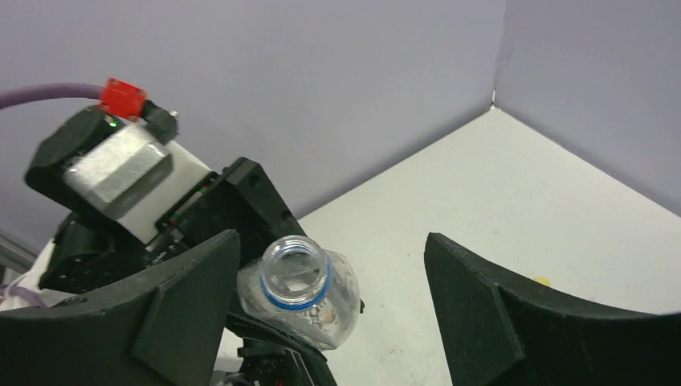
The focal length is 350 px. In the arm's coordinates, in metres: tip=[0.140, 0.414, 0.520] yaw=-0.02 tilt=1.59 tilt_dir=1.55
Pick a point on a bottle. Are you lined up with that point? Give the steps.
Bottle: pixel (301, 305)
Where the gripper would land if lowered vertically: below the picture
Gap right in the picture ~ -0.019 m
Gap up in the picture ~ -0.019 m, ignoring height (the point only appears above the landing spot because of the viewpoint)
Picture right, in the arm's axes = (cos(yaw), sin(yaw)) = (cos(-0.02), sin(-0.02)) = (1.000, -0.020)
Picture up, in the arm's axes = (-sin(yaw), cos(yaw)) = (0.020, 1.000)
Move = gap right * picture right + gap up * picture up = -0.019 * (1.000, -0.020) + (-0.019) * (0.020, 1.000) = (-0.019, -0.019) m
Goal = tip + move = (0.140, 0.414) + (-0.019, -0.019) = (0.121, 0.395) m
Distance to move = sqrt((-0.019)**2 + (-0.019)**2) = 0.027 m
Lined up (within 0.02 m)? 0.027 >= 0.02, so no
